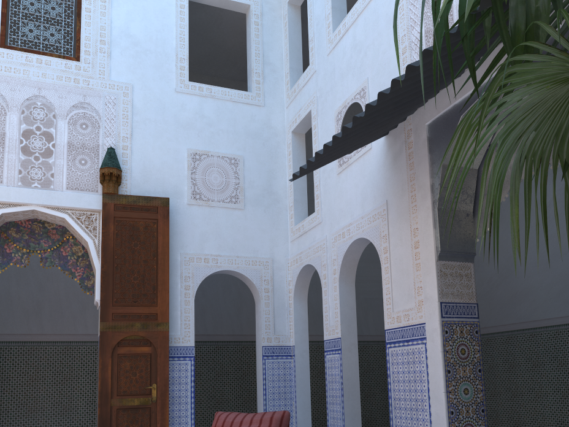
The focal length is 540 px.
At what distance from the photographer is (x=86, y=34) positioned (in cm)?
524

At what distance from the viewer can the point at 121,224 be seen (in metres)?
4.75

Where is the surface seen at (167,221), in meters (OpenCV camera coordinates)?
(-1.05, 0.08, 4.87)

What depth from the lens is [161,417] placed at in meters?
4.34

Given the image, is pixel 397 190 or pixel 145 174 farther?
pixel 145 174

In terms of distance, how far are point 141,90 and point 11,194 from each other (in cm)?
153

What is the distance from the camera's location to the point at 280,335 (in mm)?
5065

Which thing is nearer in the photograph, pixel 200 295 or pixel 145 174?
pixel 145 174

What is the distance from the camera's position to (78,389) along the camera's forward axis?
20.7 feet

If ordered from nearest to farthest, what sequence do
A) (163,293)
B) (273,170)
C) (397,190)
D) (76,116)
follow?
(397,190) → (163,293) → (76,116) → (273,170)

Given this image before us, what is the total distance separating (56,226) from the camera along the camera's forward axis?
16.0 feet

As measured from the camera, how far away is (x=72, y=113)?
4.97 m

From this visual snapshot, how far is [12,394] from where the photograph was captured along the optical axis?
19.9 ft

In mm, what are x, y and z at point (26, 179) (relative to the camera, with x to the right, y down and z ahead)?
(-2180, -280, 4655)

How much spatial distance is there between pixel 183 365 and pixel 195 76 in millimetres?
4831

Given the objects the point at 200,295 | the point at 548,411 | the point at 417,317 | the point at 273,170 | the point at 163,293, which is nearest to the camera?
the point at 417,317

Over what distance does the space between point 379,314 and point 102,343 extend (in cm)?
483

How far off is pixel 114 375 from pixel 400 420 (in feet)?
7.94

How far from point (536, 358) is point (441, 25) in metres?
5.56

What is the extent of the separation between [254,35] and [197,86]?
0.91m

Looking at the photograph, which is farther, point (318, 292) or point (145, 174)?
point (318, 292)

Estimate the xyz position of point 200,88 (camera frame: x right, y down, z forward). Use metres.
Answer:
(-0.82, -1.20, 5.52)

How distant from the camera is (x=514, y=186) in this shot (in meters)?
2.03
